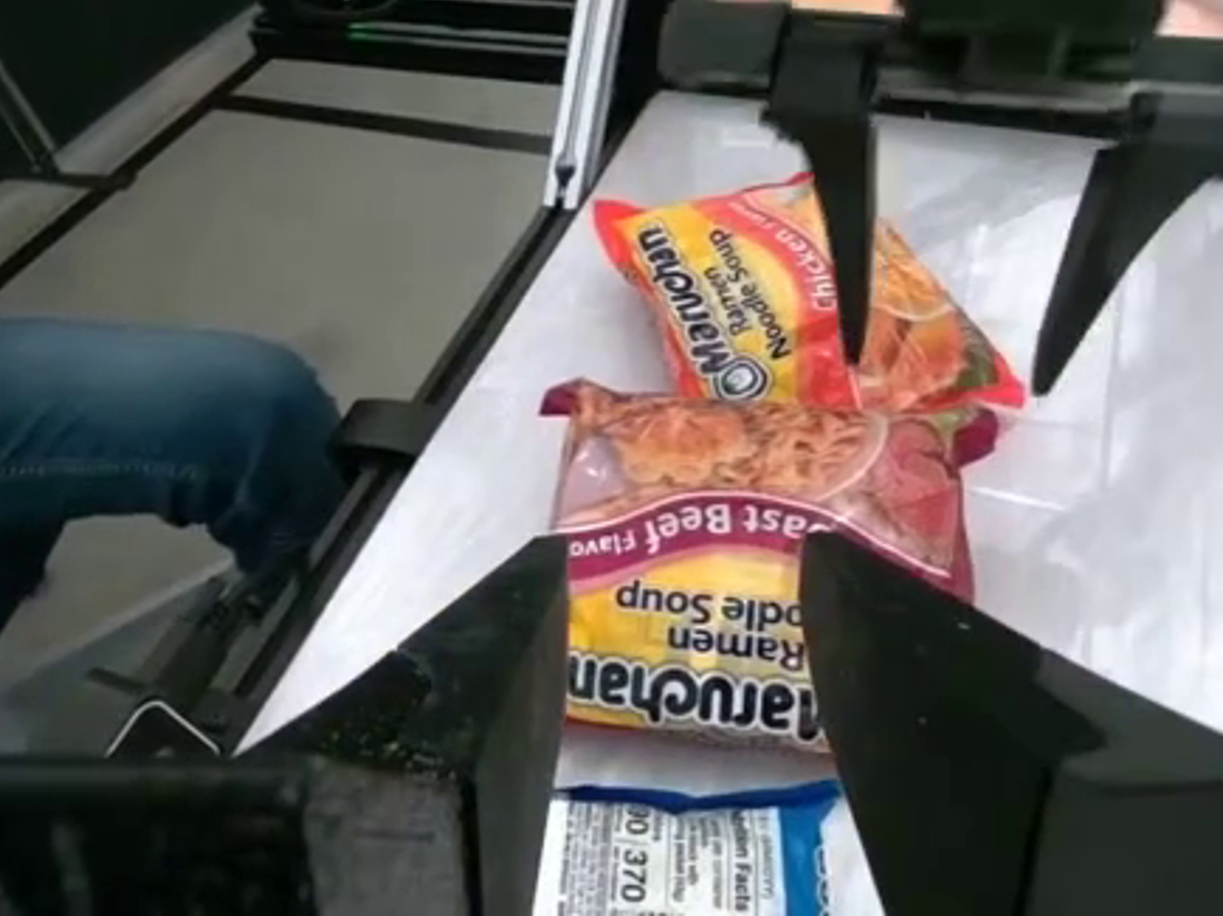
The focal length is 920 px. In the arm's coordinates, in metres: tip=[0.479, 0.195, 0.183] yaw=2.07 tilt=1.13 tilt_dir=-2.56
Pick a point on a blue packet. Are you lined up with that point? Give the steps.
Blue packet: at (717, 846)
Going straight down, the gripper lands: below the picture
Offset right in the picture ~ -0.002 m
Offset up in the picture ~ 0.015 m
Picture right, in the arm's axes = (cos(yaw), sin(yaw)) = (cos(2.07), sin(2.07)) = (-0.479, 0.878)
Picture up, in the arm's axes = (-sin(yaw), cos(yaw)) = (-0.878, -0.479)
Move = offset right * picture right + offset up * picture up = -0.002 * (-0.479, 0.878) + 0.015 * (-0.878, -0.479) = (-0.012, -0.009) m
Goal = tip + move = (0.479, 0.195) + (-0.012, -0.009) = (0.467, 0.186) m
Distance to move = sqrt((-0.012)**2 + (-0.009)**2) = 0.015 m
Lined up (within 0.02 m)? 0.015 < 0.02, so yes
